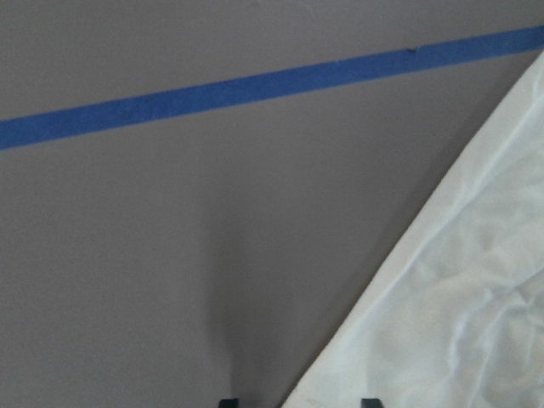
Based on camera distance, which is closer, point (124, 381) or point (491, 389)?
point (124, 381)

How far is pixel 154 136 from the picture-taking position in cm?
15.0

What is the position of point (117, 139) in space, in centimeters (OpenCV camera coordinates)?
(-5.8, -2.5, 14.7)

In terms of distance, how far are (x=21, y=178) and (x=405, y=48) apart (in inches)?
6.22

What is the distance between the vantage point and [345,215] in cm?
16.3

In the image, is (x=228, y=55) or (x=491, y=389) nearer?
(x=228, y=55)

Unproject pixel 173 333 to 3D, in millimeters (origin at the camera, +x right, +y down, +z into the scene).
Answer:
(-38, 50, 154)

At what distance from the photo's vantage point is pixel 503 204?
0.17 meters

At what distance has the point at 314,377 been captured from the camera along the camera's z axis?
16.2 centimetres

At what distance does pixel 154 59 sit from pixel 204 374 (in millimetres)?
123

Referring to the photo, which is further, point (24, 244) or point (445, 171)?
point (445, 171)

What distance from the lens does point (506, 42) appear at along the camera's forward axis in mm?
173

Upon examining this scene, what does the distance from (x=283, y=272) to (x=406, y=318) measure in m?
0.06

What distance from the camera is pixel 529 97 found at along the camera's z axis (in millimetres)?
168

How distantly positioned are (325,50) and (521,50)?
9.1 centimetres

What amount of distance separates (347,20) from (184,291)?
0.414 ft

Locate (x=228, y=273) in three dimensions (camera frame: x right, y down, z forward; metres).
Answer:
(-0.017, 0.026, 0.156)

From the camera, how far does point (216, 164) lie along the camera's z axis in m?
0.15

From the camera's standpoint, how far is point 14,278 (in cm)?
14.3

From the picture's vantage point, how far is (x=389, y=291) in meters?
0.17

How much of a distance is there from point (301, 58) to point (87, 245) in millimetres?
109
